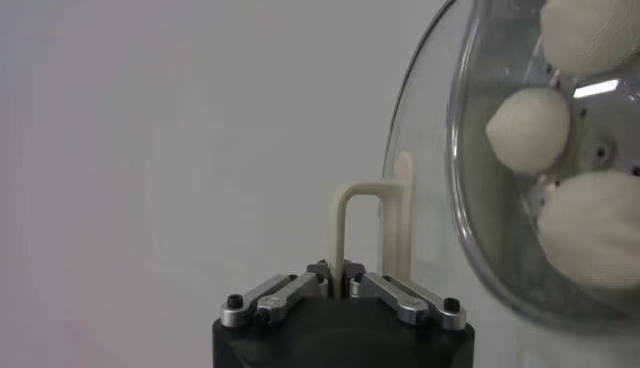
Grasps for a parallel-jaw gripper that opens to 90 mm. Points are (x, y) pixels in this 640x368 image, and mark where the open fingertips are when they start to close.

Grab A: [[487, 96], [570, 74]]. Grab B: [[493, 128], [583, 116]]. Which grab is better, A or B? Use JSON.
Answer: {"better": "B", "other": "slips"}

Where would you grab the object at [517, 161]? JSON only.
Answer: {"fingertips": [[525, 82], [531, 179]]}

